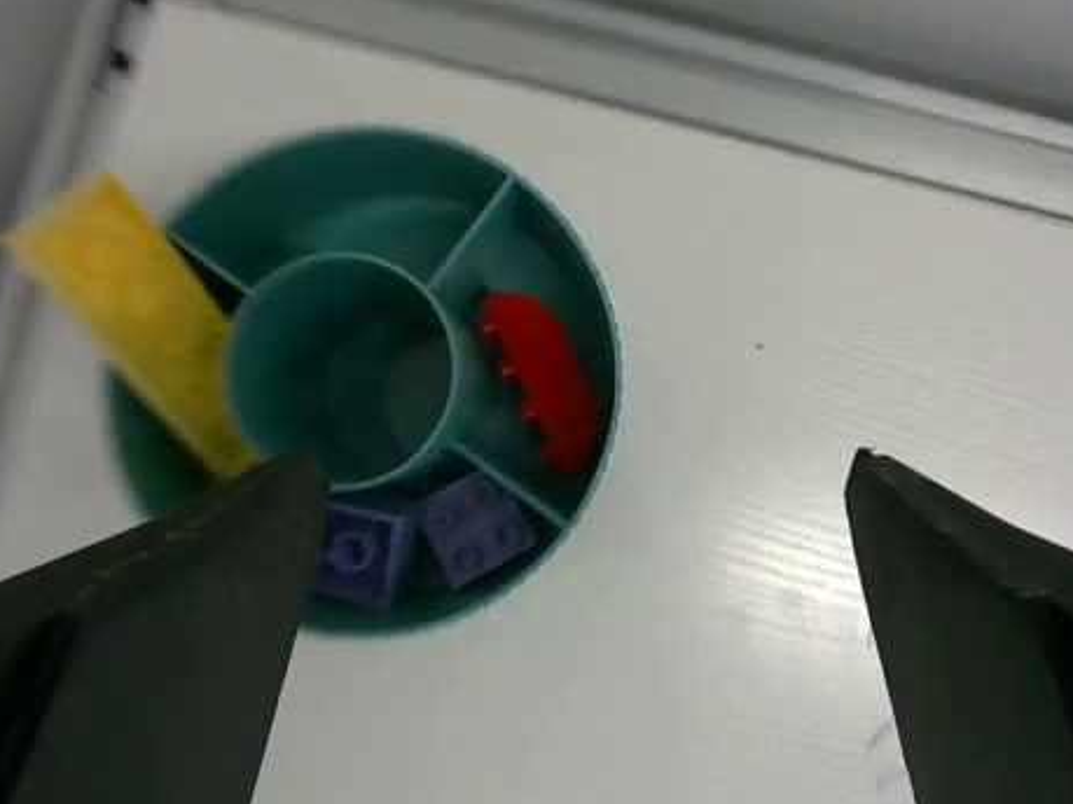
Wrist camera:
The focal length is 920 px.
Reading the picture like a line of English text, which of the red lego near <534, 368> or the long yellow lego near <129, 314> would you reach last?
the red lego

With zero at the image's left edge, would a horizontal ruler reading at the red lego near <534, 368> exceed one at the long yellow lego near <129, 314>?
yes

